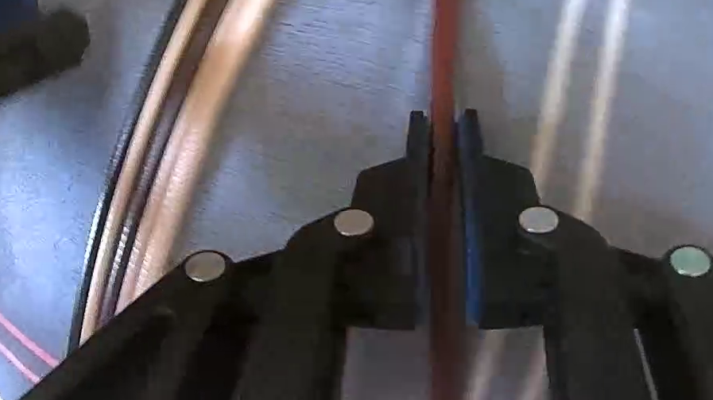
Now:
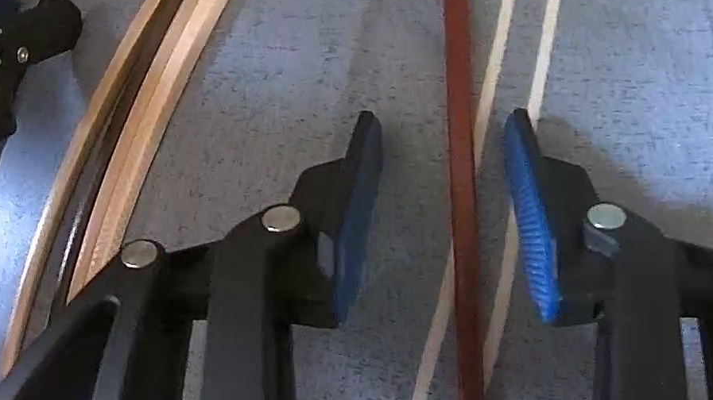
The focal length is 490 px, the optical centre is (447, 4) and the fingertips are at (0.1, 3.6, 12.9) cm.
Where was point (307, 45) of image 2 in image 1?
[380, 7]
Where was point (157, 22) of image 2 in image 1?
out of view
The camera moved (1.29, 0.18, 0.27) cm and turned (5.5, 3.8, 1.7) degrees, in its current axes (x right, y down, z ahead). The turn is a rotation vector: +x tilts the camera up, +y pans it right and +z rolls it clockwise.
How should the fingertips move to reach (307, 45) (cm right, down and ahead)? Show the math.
Match in image 1: (380, 7)
Lens distortion: too large to triangulate
Estimated depth ≈ 14.2 cm
Right of the camera = (x − centre x) × depth / focal length = (307 − 447) × 14.2 / 490 = -4.1 cm
Down from the camera = (y − centre y) × depth / focal length = (45 − 4) × 14.2 / 490 = 1.2 cm
Offset = (right, down, depth) − fingertips = (-4.1, 1.2, 14.2) − (0.1, 3.6, 12.9) = (-4.2, -2.4, 1.3) cm
Between the fingers? no
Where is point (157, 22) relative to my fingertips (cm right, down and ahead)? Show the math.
Match in image 1: out of view, so can't triangulate
Estimated depth ≈ 14.5 cm
Right of the camera ≈ -9.8 cm
Down from the camera ≈ 0.6 cm
Offset = (right, down, depth) − fingertips = (-9.8, 0.6, 14.5) − (0.1, 3.6, 12.9) = (-9.9, -3.0, 1.6) cm
Between the fingers? no
